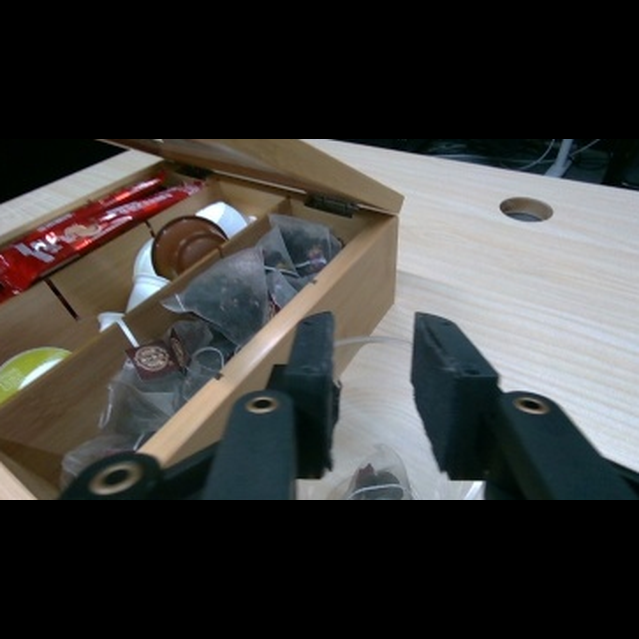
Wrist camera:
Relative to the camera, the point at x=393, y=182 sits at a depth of 436 millimeters.
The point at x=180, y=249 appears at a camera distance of 232 millimeters.
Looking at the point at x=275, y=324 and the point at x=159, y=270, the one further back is the point at x=159, y=270.
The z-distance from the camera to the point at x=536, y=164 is 1769 millimeters.
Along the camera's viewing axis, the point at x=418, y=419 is 220 millimeters out.
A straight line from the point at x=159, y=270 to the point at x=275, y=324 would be 109 millimeters long.
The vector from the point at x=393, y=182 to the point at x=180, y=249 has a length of 289 millimeters.
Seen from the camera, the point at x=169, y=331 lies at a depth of 214 millimeters.
